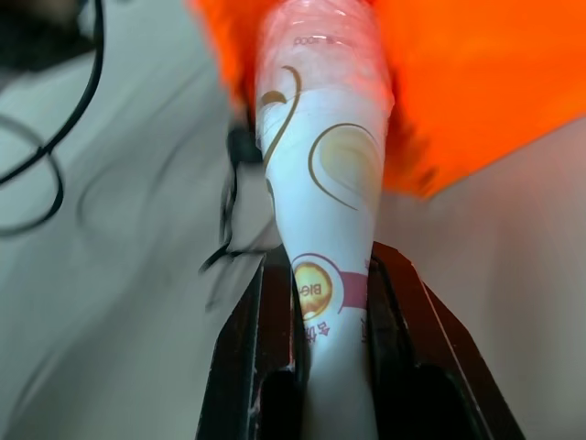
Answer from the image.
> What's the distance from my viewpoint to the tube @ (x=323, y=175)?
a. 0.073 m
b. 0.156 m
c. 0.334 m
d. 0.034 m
a.
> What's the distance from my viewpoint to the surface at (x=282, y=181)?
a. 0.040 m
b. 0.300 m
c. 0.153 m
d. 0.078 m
d.
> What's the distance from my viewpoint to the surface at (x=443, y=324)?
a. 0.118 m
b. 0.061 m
b.
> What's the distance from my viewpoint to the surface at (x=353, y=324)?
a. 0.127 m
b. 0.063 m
b.
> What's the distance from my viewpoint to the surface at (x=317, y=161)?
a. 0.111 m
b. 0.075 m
b.
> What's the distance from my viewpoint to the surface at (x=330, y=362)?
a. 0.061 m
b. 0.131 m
a.
